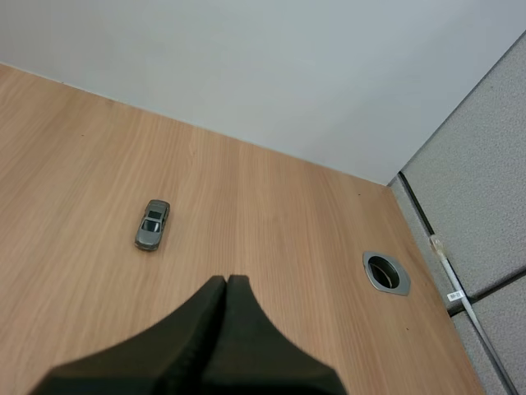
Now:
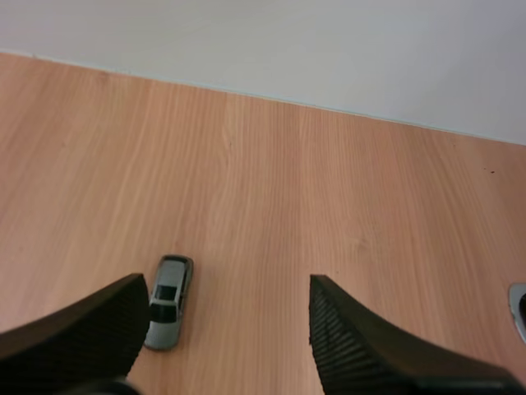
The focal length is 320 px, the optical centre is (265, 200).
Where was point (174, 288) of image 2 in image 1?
[160, 213]
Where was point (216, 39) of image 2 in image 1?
[192, 90]
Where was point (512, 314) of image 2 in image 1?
[364, 265]
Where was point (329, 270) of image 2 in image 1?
[253, 227]
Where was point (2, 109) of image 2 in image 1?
[40, 108]
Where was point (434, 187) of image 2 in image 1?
[322, 196]
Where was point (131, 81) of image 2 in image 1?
[129, 108]
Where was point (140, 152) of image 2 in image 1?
[135, 148]
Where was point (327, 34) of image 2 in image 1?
[259, 96]
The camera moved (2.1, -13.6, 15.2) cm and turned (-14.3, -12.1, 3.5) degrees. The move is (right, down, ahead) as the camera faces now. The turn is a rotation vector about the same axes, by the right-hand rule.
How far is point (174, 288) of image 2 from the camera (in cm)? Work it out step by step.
In image 1: (160, 213)
Lens distortion: small
Corrected for the turn = (160, 213) rotated by (14.3, 12.1, -3.5) degrees = (229, 137)
Shift in y = 137 − 288 = -151 px
Pixels from centre = 137 − 200 = -63 px
Depth = (focal length × move down − pixels from centre × move ahead) / shift = (320 × (-13.6) − (-63) × 15.2) / (-151) = (-4352 − (-957.6)) / (-151) = -3394.4 / (-151) = 22.5 cm
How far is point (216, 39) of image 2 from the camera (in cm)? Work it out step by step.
In image 1: (192, 90)
Lens distortion: small
Corrected for the turn = (192, 90) rotated by (14.3, 12.1, -3.5) degrees = (247, -2)
Shift in y = -2 − 39 = -41 px
Pixels from centre = -2 − 200 = -202 px
Depth = (focal length × move down − pixels from centre × move ahead) / shift = (320 × (-13.6) − (-202) × 15.2) / (-41) = (-4352 − (-3070.4)) / (-41) = -1281.6 / (-41) = 31.3 cm
